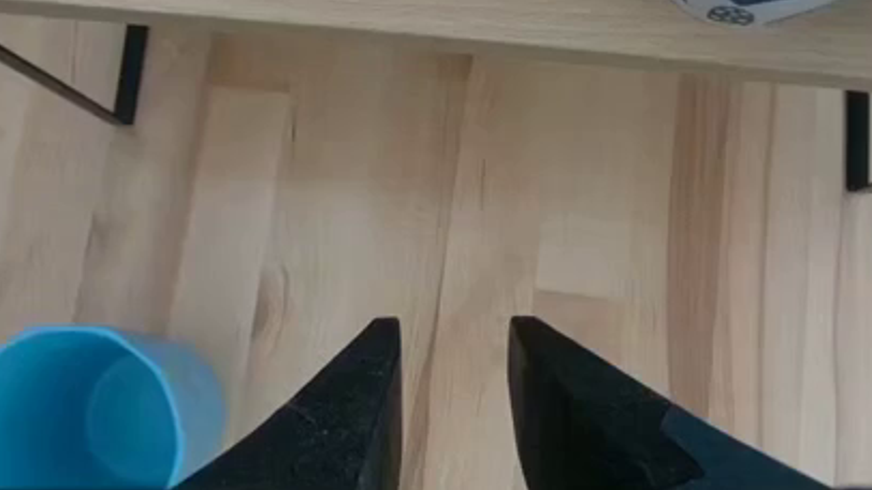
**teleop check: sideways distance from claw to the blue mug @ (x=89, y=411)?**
Left: 16.5 cm.

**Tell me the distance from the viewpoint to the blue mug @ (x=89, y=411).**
About 34.8 cm.

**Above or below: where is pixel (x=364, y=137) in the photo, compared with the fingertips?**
Above.

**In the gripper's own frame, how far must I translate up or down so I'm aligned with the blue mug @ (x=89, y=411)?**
Down: 15.5 cm.

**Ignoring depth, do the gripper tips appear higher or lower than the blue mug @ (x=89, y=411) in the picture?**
Higher.

